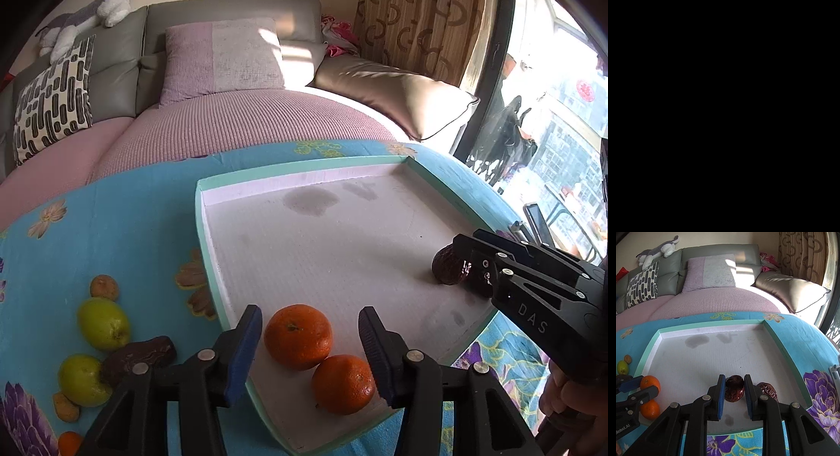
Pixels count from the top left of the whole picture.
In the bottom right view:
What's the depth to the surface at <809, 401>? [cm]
10.4 centimeters
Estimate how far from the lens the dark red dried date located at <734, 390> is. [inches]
4.4 inches
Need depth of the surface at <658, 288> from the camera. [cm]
71.1 centimeters
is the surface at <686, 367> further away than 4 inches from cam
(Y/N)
Y
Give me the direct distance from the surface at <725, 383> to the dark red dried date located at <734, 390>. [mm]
13 millimeters
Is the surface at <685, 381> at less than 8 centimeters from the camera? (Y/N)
N
